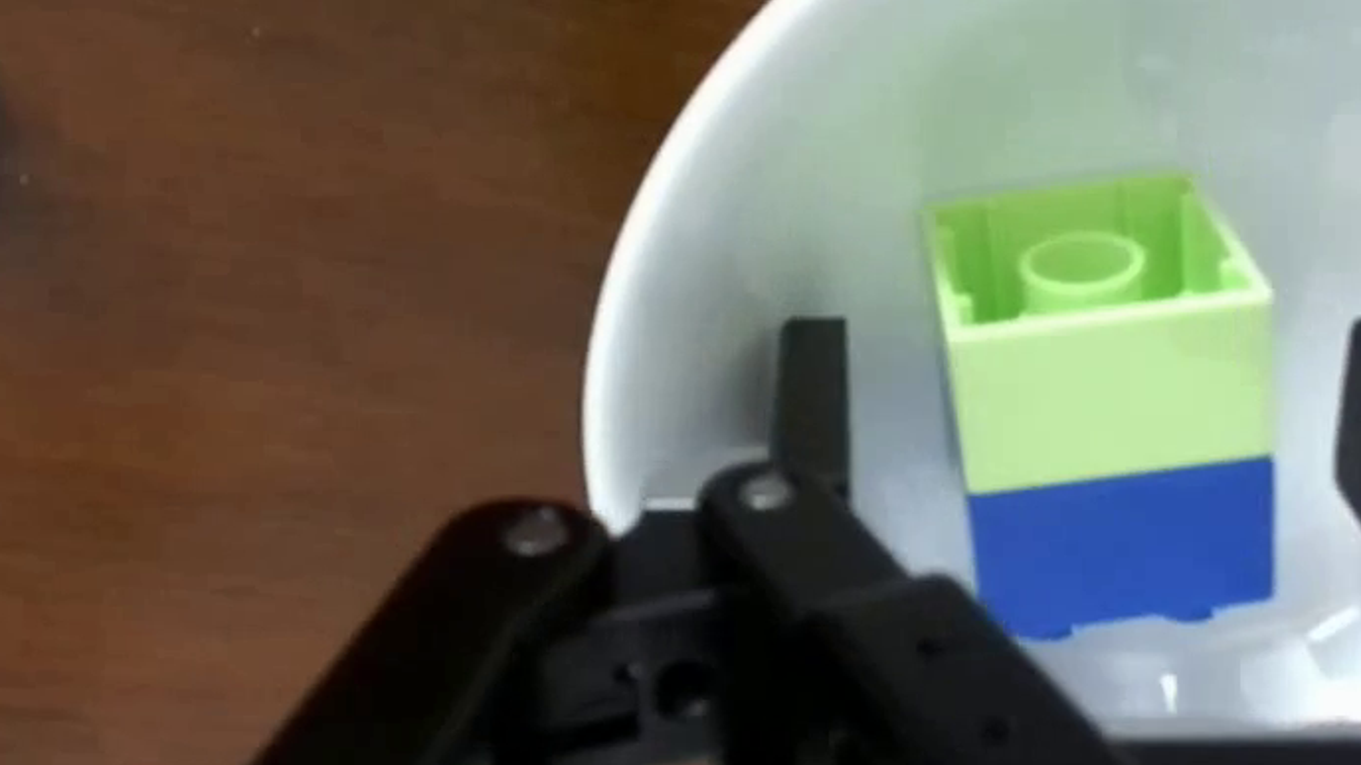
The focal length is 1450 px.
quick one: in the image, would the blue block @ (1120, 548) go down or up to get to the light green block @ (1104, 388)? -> up
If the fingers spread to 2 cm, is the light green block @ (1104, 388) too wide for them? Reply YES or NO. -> YES
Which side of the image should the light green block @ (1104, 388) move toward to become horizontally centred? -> left
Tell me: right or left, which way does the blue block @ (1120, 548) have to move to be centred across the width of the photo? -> left
